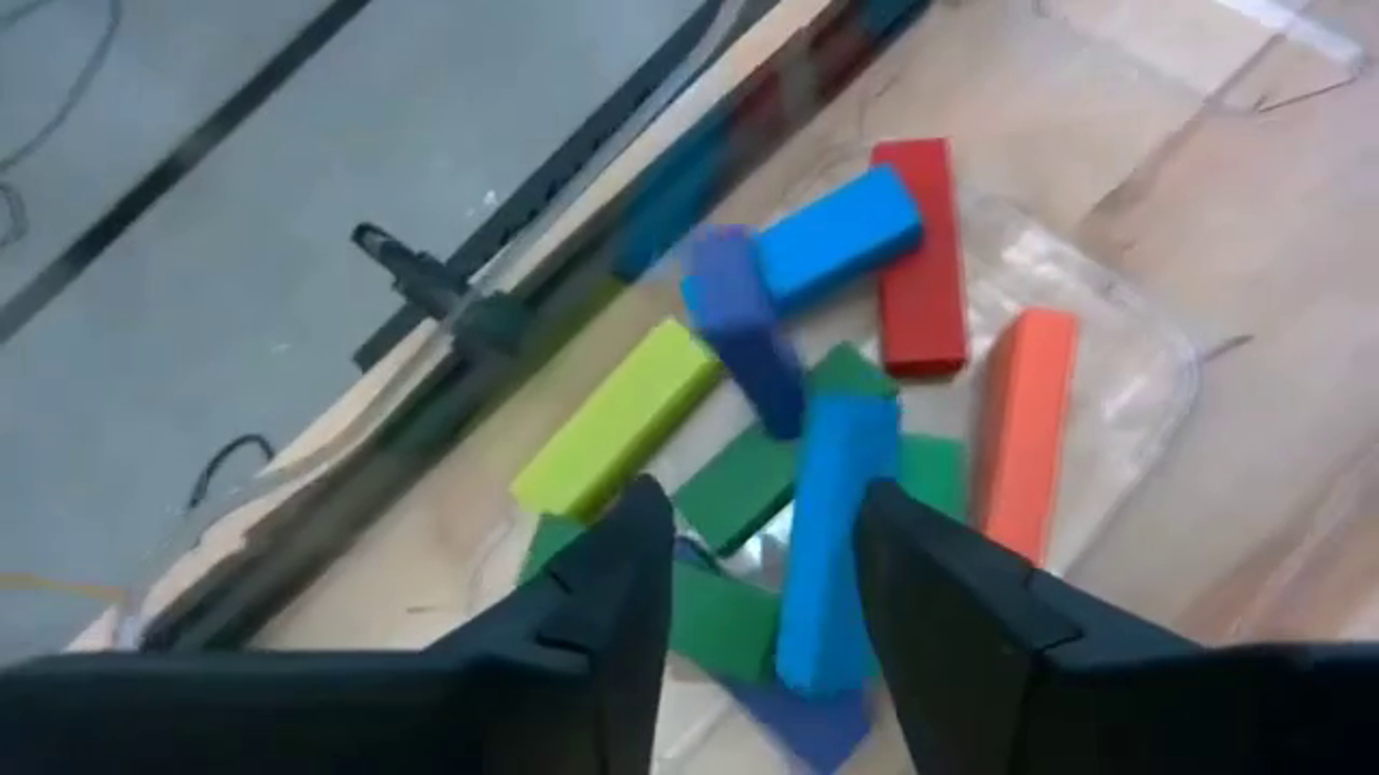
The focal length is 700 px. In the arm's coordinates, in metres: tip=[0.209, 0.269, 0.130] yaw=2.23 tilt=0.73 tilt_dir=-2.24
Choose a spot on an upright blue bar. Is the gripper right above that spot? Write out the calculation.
Upright blue bar: at (830, 537)
Spot straight below the gripper: (799, 568)
Offset right in the image ≈ 0.009 m
Offset up in the image ≈ 0.007 m
Image right, in the arm's axes = (cos(yaw), sin(yaw)) = (cos(2.23), sin(2.23)) = (-0.612, 0.790)
Image up, in the arm's axes = (-sin(yaw), cos(yaw)) = (-0.790, -0.612)
Move = offset right × image right + offset up × image up = 0.009 × (-0.612, 0.790) + 0.007 × (-0.790, -0.612) = (-0.011, 0.003) m
Target = tip + move = (0.209, 0.269) + (-0.011, 0.003) = (0.198, 0.272) m
Distance to move = √((-0.011)² + 0.003²) = 0.011 m
Lined up (within 0.02 m)? 0.011 < 0.02, so yes
